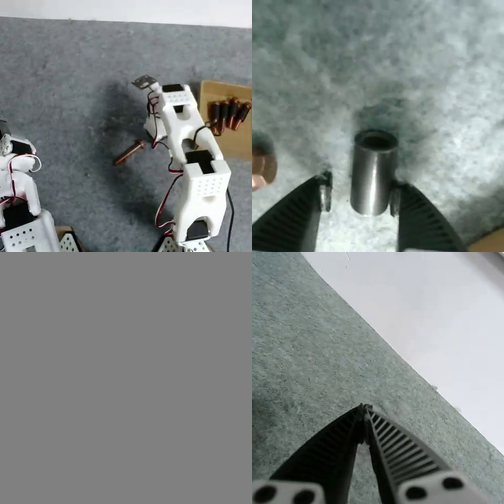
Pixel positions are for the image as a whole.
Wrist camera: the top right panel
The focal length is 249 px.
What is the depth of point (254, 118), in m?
0.105
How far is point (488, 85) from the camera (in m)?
0.092
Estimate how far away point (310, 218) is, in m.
0.096
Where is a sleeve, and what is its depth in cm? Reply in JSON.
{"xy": [374, 172], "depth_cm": 9.4}
